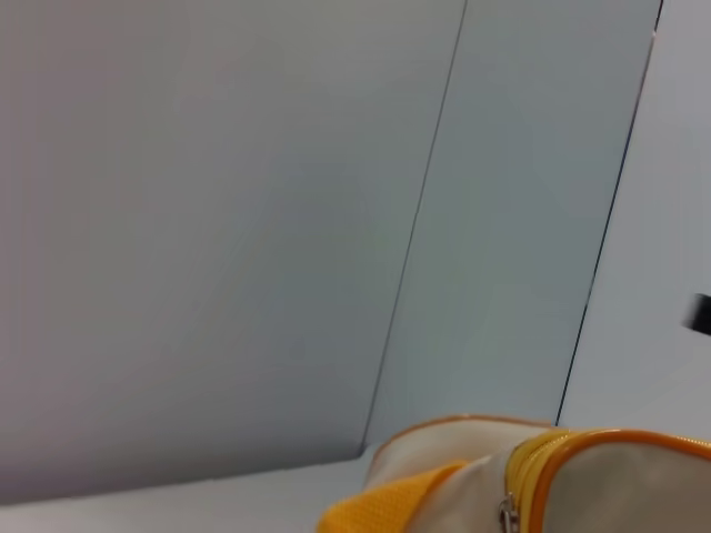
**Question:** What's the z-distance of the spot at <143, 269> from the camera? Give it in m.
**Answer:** Roughly 0.440 meters

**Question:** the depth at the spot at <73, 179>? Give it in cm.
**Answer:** Roughly 40.0 centimeters

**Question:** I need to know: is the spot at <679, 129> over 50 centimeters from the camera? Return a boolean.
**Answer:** True

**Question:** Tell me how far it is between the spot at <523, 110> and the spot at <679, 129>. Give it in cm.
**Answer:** Roughly 26.9 centimeters

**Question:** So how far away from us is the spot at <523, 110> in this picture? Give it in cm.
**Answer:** Roughly 70.2 centimeters

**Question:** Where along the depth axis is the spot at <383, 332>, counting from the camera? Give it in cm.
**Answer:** Roughly 61.5 centimeters

